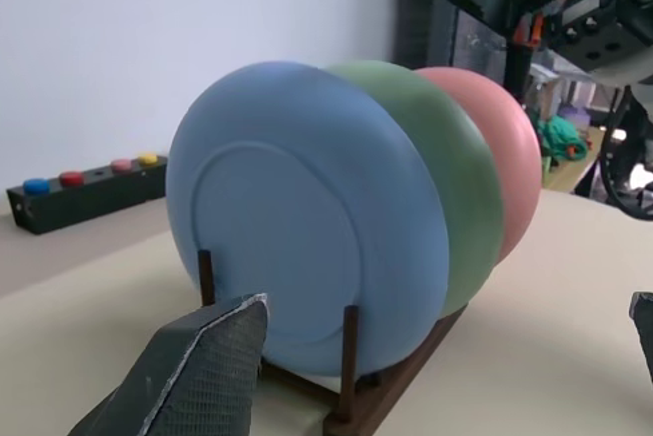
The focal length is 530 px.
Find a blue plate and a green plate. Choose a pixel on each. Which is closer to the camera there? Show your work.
Blue plate: pixel (297, 179), depth ≈ 25.5 cm
Green plate: pixel (450, 143), depth ≈ 29.2 cm
Comparison: 25.5 < 29.2
Answer: blue plate
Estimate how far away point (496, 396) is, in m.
0.35
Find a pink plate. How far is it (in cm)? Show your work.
Pixel: (501, 119)
Edge pixels: (462, 69), (528, 223)
Span in the image = √((528 − 462)² + (223 − 69)²) = 168 px
Real span ≈ 12.7 cm
Distance from the camera = focal length × real span ÷ span in the image = 530 × 12.7 ÷ 168 = 40.1 cm
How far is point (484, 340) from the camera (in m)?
0.40
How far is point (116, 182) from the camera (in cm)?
55.8
